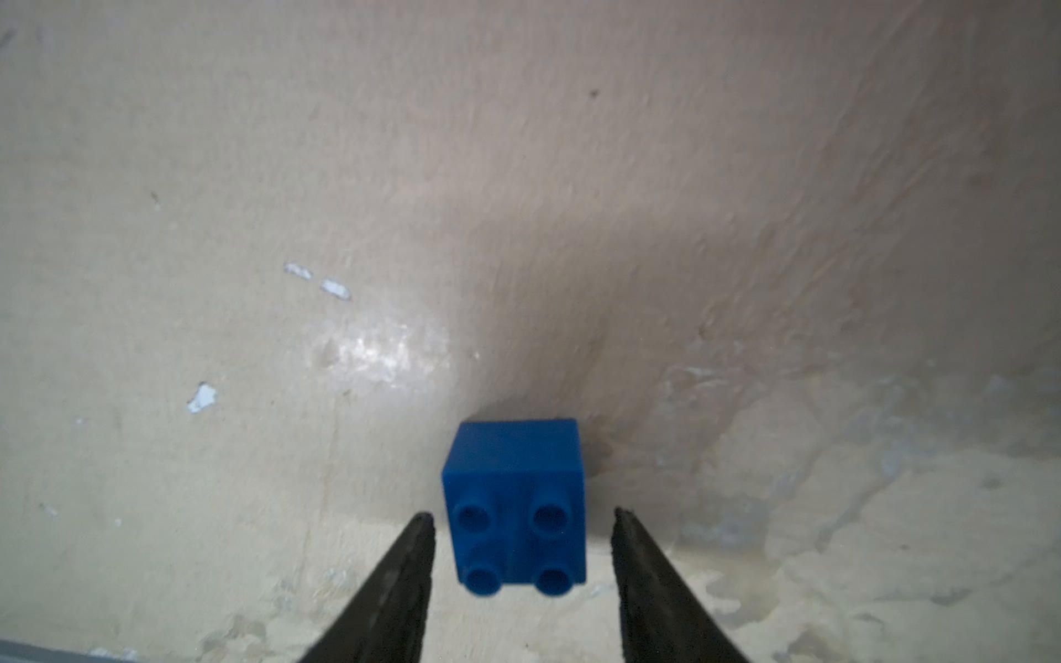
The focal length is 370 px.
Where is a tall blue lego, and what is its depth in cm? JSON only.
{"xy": [514, 475], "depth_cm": 8.1}
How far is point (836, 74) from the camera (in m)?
0.075
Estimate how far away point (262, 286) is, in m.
0.094
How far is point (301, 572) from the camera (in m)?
0.123
